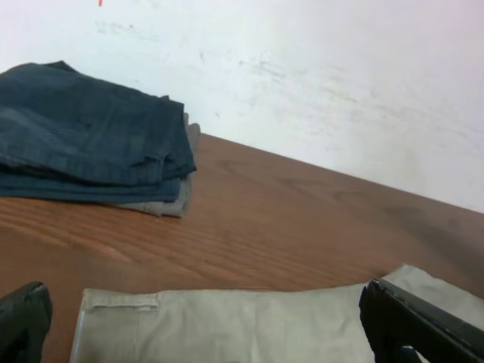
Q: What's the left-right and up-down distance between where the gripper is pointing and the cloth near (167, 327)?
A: 3.2 cm to the left, then 15.1 cm down.
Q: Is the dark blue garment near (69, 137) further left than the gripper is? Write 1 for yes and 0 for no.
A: 1
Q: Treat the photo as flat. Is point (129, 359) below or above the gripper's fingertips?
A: Below.
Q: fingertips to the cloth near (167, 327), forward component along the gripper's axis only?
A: Around 11.7 cm.
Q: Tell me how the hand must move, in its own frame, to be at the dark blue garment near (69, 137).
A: 16.1 cm to the left, then 4.9 cm down, then 29.4 cm forward.
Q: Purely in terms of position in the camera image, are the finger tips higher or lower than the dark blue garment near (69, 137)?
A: Lower.
